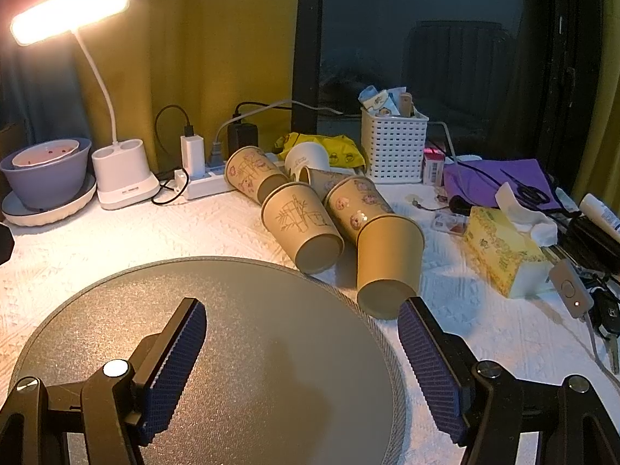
Which is closest to the camera between the white basket and the cup seen at column 295, row 218?
the cup
I'd like the real length of the cup seen at column 295, row 218, please.
4.1 inches
Before I do anything, I need to know how wide the cup seen at column 295, row 218 is.
2.2 inches
need distance the white basket seen at column 392, row 142 to the cup seen at column 295, row 218
10.9 inches
